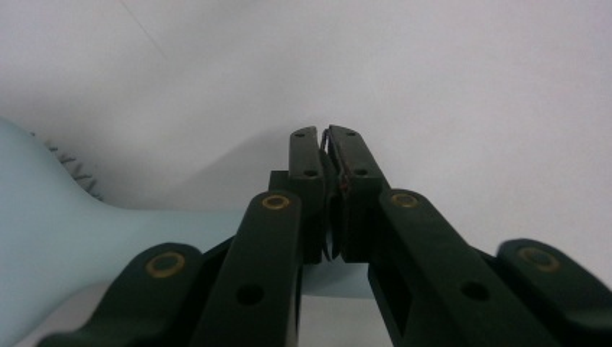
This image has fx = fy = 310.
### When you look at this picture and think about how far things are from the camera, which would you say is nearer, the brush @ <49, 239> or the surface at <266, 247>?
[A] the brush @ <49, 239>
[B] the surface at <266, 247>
B

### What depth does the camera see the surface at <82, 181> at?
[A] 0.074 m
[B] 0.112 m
B

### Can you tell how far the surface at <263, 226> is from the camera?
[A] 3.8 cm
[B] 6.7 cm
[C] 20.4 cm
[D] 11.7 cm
B

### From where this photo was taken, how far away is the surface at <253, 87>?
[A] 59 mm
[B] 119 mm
B

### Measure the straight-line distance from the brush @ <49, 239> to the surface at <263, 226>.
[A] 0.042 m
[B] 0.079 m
B

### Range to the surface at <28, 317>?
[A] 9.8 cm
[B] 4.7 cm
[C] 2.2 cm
A

